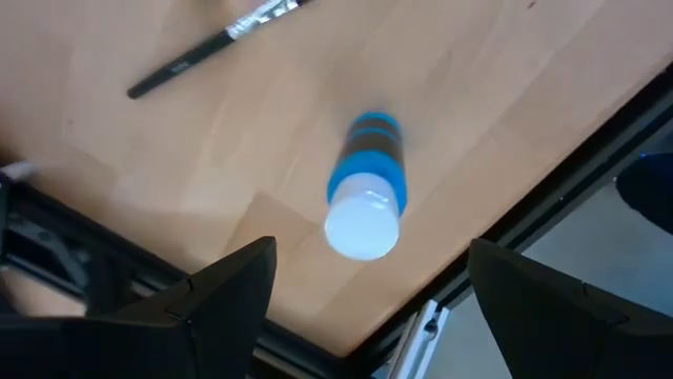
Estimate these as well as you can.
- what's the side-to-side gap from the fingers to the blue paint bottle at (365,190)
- 1 millimetre to the left
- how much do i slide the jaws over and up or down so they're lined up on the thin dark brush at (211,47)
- 83 millimetres to the left and 67 millimetres up
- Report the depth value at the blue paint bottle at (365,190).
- 120 millimetres
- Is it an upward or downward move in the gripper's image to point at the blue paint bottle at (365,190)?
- Up
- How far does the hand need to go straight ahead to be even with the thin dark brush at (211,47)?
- 111 millimetres
